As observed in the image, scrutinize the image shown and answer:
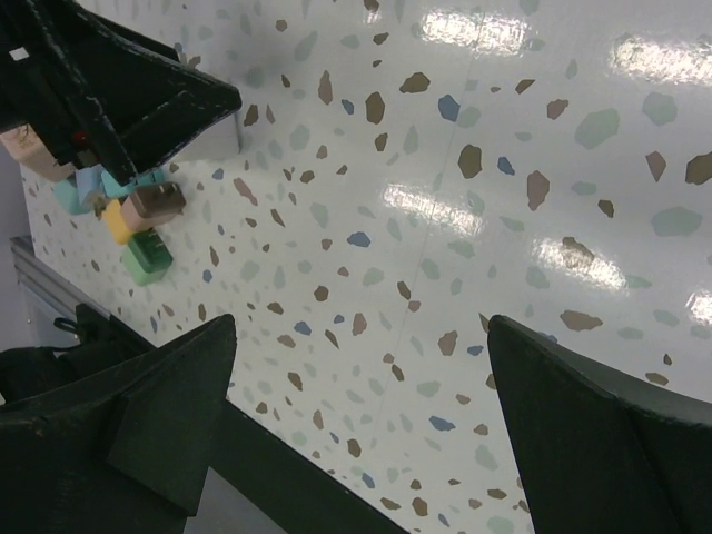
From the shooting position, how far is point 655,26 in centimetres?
19.0

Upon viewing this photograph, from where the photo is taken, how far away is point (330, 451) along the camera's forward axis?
1.296 feet

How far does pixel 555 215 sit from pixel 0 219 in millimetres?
766

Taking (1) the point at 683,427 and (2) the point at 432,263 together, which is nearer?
(1) the point at 683,427

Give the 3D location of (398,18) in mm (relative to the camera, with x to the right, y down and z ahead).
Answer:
(20, -147, 250)

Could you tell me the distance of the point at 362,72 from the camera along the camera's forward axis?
0.895 feet

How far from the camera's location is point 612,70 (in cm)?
20.3

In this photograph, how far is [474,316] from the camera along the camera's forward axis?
27.9cm

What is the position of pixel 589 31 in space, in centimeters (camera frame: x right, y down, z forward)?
(10.5, -11.4, 20.3)

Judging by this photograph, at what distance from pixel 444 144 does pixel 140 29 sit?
300 millimetres

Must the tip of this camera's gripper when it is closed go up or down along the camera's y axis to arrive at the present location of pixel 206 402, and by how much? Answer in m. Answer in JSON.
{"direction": "down", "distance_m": 0.018}

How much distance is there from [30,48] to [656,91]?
0.912 ft

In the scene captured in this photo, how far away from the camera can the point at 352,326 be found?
33.8 centimetres

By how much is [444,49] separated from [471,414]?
23.2cm

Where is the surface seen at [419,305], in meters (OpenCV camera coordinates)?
(0.037, 0.021, 0.299)

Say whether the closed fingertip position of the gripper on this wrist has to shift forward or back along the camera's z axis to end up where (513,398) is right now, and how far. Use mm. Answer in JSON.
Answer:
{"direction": "back", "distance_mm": 24}

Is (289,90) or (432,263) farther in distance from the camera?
(289,90)

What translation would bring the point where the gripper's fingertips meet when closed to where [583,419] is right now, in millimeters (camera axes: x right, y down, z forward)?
(45, 11, -63)

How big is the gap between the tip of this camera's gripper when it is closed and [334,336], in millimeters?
207

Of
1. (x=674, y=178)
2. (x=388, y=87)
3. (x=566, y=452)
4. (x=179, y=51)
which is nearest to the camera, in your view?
(x=566, y=452)

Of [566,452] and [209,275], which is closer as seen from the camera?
[566,452]

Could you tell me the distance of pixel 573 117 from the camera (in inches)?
8.55

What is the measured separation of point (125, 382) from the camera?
0.288 feet

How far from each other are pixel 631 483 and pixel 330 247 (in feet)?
0.887

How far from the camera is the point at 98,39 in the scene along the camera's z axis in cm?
18.4

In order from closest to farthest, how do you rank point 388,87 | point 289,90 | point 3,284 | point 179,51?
point 388,87, point 289,90, point 179,51, point 3,284

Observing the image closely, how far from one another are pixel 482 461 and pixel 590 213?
18.6 cm
